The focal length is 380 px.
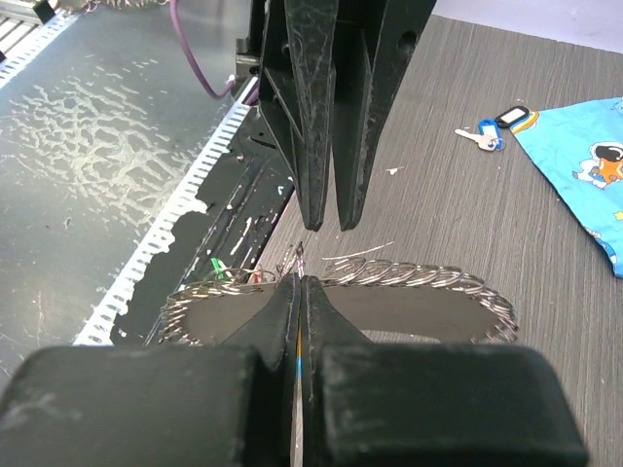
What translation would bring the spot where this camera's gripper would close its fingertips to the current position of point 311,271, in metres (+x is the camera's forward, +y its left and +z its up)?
(0.253, -0.008, -0.018)

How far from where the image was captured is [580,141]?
463mm

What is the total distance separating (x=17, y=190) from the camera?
1.511 ft

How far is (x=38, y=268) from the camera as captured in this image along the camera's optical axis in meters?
0.411

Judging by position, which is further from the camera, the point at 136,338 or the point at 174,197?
the point at 174,197

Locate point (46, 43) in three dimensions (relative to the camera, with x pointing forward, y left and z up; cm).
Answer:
(59.2, 40.7, 30.5)

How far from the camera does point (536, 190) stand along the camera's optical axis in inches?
17.37

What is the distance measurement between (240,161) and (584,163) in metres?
0.410

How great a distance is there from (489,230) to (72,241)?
463 mm

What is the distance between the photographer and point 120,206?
44.4 centimetres

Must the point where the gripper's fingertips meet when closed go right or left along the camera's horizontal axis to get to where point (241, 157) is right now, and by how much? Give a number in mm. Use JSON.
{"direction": "left", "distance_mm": 77}

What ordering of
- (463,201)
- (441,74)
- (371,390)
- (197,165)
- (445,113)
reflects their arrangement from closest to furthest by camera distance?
(371,390), (463,201), (197,165), (445,113), (441,74)

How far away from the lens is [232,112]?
0.510m

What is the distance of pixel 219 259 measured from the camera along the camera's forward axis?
0.411 meters

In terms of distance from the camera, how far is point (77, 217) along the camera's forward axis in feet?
1.442

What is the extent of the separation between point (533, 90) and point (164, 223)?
20.24 inches

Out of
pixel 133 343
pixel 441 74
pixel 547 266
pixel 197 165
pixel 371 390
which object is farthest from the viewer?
pixel 441 74

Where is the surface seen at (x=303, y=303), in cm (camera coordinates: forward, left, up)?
(11.3, 0.1, -1.9)

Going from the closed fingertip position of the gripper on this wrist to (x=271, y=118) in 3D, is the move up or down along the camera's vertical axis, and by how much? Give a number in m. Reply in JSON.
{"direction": "up", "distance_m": 0.079}

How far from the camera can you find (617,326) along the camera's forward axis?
0.365 meters

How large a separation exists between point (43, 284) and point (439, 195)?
1.465 ft

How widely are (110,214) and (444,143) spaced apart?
41.2cm

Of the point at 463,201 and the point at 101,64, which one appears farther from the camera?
the point at 101,64

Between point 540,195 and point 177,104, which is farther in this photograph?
point 177,104

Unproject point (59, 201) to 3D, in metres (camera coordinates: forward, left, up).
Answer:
(0.450, 0.293, 0.043)

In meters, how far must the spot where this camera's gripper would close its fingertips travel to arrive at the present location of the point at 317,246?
0.267

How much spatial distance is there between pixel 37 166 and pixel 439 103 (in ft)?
1.726
